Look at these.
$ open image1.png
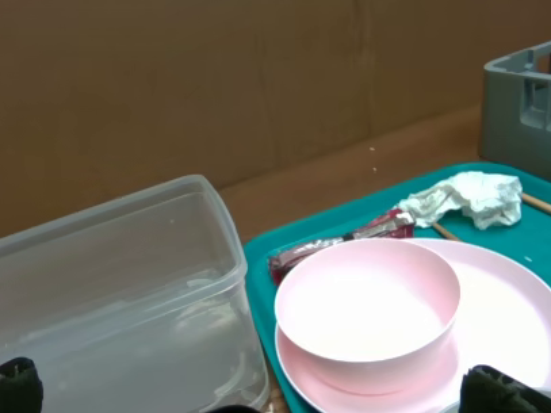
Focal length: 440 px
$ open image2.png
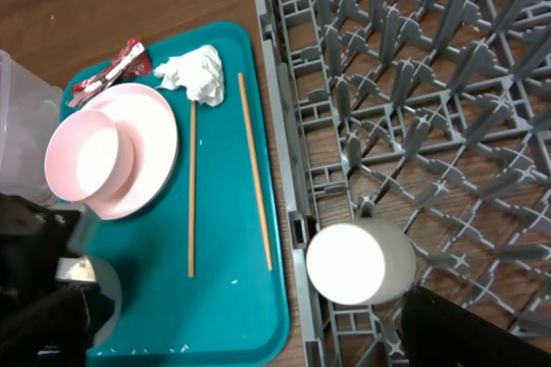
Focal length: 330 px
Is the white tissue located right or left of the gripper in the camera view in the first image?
right
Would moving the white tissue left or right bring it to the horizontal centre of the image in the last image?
right
